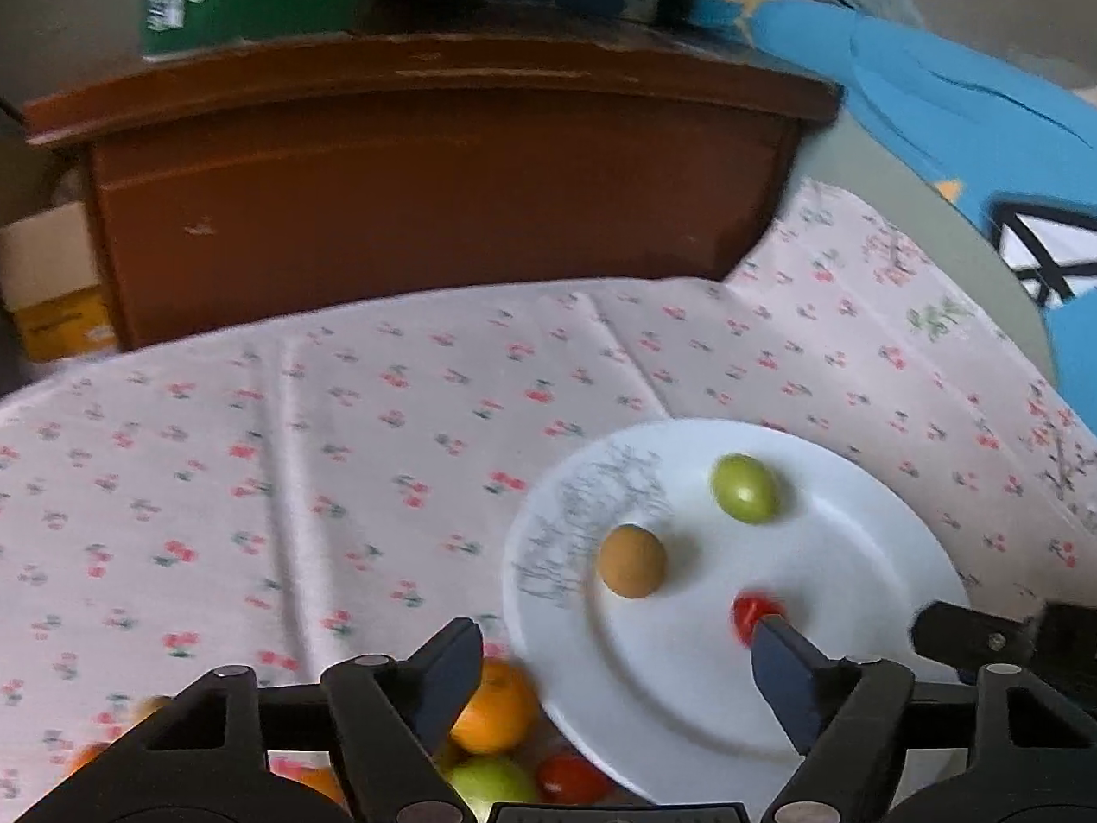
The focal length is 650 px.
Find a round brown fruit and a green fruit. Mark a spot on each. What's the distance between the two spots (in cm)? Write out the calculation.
Round brown fruit: at (632, 559), depth ≈ 24.6 cm
Green fruit: at (742, 489), depth ≈ 28.2 cm
Difference across the image ≈ 5.6 cm
Depth difference = 28.2 − 24.6 = 3.6 cm
Straight-line distance = √(difference across the image² + depth difference²) = √(5.6² + 3.6²) = 6.7 cm
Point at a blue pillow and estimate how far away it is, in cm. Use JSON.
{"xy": [1049, 181], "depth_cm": 25.6}
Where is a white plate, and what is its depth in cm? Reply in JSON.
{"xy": [870, 533], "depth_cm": 29.8}
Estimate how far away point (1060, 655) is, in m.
0.121
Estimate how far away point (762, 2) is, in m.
0.419
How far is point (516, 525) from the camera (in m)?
0.257
